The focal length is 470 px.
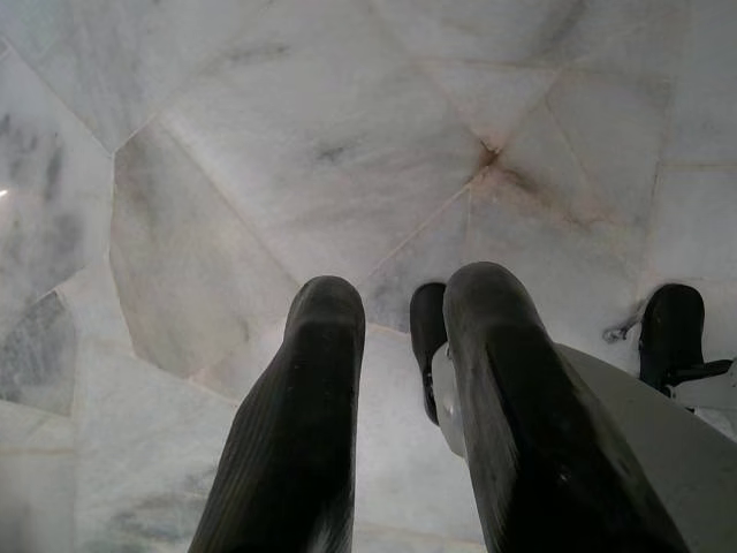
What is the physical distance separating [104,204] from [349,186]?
357 mm

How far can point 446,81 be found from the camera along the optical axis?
0.628 m

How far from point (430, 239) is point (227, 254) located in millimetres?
289

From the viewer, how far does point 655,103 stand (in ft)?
2.026

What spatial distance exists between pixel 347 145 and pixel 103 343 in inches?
18.32

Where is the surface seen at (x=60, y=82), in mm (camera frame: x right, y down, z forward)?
(-439, -276, 666)

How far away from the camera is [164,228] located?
2.221 feet

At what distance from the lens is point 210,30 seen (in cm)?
64.8

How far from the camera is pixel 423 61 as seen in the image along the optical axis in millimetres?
628

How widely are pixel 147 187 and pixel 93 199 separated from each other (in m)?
0.083

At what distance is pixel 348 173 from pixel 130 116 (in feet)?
1.047

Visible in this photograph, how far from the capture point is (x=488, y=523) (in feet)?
0.255

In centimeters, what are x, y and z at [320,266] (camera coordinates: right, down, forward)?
(-7.2, -1.4, 67.6)

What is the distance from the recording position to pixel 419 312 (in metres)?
0.644

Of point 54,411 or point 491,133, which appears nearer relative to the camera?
point 491,133

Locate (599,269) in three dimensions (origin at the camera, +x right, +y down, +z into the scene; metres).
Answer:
(0.310, -0.011, 0.636)

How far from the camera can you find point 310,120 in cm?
64.6

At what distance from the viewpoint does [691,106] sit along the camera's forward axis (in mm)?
618

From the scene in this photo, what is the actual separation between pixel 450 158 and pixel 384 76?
0.466ft
